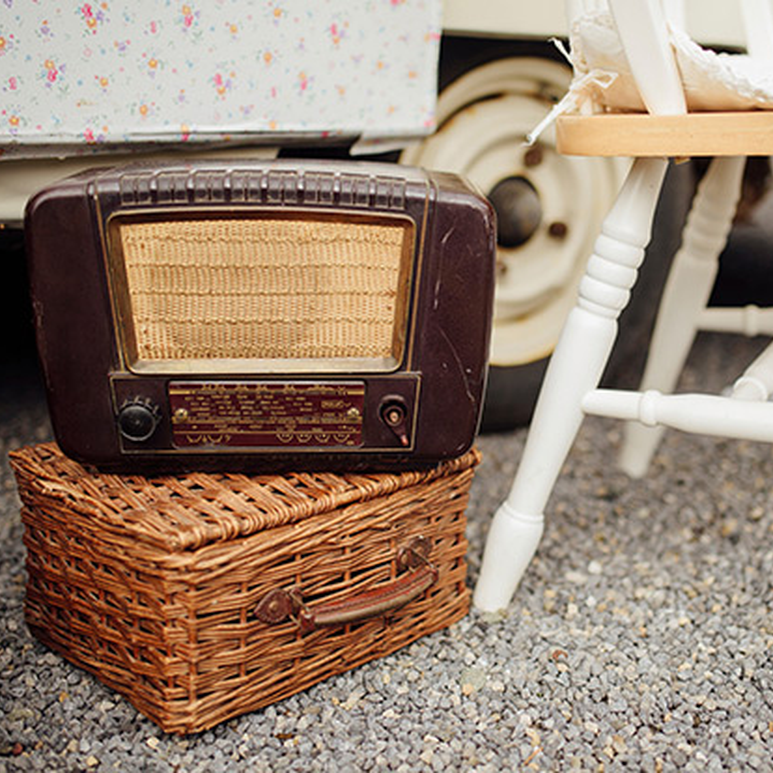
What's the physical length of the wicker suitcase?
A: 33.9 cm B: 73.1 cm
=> A: 33.9 cm
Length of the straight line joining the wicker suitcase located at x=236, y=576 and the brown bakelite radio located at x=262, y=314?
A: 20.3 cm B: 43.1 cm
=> A: 20.3 cm
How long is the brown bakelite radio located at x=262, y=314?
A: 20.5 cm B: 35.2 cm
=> B: 35.2 cm
